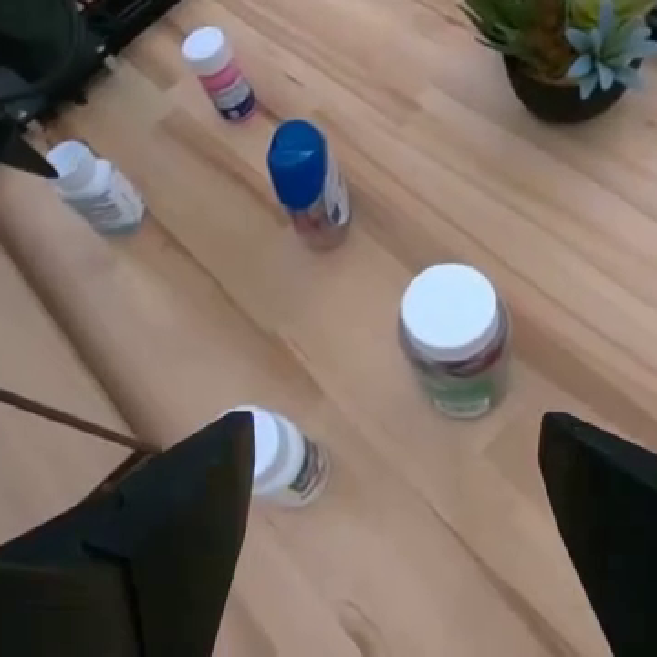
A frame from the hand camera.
Based on the image, is the white bottle @ (90,183) more than 2 cm across?
A) Yes
B) No
A
Should the white bottle @ (90,183) be moved right or left so that it lands in the horizontal middle of the photo?
A) right
B) left
A
Which way must the white bottle @ (90,183) move to reach the blue bottle @ (302,163), left or right?
A) left
B) right
B
With respect to the white bottle @ (90,183), is the pinkish bottle @ (208,55) on the right or the left as seen in the photo?
A) left
B) right
B
Considering only the image's vertical axis, to reach the pinkish bottle @ (208,55), which way does the blue bottle @ (302,163) need to move?
A) up
B) down
A
